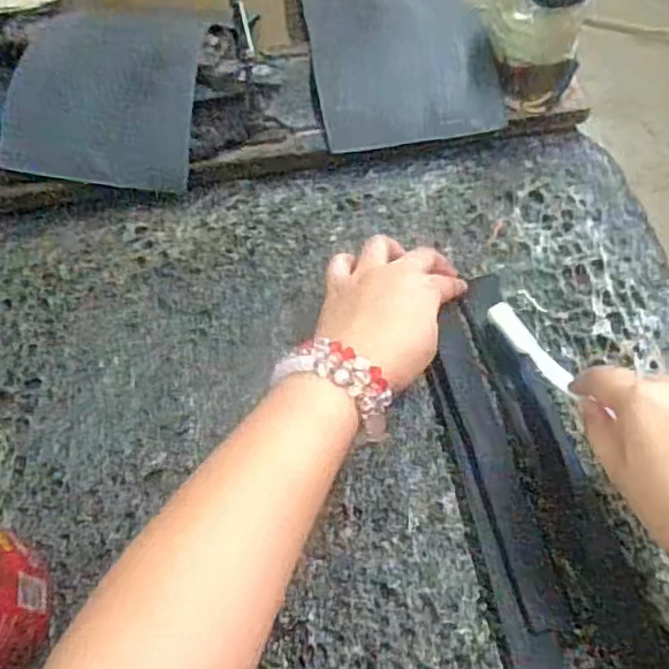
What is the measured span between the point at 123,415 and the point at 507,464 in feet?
0.818

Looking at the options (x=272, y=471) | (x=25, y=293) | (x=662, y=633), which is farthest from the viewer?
(x=25, y=293)

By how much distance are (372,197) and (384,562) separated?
286mm

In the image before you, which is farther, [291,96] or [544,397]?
[291,96]

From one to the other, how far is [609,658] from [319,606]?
0.516 feet

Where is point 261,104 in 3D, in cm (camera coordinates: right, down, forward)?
(-5.8, -18.2, 53.3)

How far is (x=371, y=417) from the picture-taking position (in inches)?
13.25

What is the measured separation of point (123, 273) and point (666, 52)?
0.512m

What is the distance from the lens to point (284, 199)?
0.526 metres

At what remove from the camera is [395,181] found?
1.750 ft

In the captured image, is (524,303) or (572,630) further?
(524,303)

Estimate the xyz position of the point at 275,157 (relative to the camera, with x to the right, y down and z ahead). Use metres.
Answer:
(-0.048, -0.142, 0.537)

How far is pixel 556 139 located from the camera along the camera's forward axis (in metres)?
0.547

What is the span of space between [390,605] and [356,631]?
0.079 feet

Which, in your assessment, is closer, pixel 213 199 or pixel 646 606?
pixel 646 606

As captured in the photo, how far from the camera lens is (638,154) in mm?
547

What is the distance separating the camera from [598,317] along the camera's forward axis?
1.454 feet

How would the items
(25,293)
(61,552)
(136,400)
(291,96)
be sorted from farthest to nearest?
(291,96) → (25,293) → (136,400) → (61,552)

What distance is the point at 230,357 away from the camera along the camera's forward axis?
448 millimetres

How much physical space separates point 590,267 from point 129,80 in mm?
378

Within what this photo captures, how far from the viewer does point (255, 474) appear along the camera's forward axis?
0.285m

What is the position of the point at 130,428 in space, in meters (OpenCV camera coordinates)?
(-0.134, 0.062, 0.421)

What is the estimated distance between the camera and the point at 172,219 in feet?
1.705
